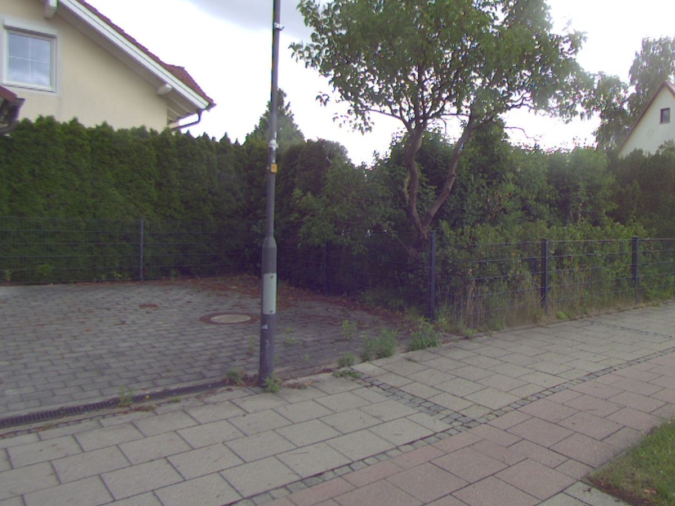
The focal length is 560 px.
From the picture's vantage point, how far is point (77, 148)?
397 inches

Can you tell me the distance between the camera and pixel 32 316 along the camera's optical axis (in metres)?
7.12

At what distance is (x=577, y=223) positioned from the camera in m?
10.2

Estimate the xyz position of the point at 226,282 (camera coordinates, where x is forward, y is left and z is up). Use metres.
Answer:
(10.48, 1.97, -0.50)

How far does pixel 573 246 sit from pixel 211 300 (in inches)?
222

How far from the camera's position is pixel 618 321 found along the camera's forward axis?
7.31 m

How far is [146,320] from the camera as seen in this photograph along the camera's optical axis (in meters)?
7.15

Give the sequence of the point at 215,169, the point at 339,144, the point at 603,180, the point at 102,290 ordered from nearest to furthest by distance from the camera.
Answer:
the point at 102,290 < the point at 339,144 < the point at 603,180 < the point at 215,169

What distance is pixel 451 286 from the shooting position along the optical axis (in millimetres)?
7241

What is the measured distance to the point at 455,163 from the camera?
9.20 m

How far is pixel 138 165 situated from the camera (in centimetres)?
1059

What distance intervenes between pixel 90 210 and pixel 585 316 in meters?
8.30

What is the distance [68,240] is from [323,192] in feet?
15.4

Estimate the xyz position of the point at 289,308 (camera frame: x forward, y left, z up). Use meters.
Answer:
(7.94, 0.64, -0.74)

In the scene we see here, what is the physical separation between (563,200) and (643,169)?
274cm

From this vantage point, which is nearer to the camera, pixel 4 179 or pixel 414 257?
pixel 414 257

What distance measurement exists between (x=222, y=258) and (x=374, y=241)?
12.3 ft

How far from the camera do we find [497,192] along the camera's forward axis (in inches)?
341

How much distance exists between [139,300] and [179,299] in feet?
1.75

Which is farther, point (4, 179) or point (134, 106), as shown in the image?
point (134, 106)

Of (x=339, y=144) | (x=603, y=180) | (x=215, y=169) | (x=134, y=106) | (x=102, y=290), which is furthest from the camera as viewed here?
(x=134, y=106)

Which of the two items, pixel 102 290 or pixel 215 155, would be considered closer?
pixel 102 290

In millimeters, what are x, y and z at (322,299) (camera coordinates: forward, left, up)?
(8629, 199, -674)
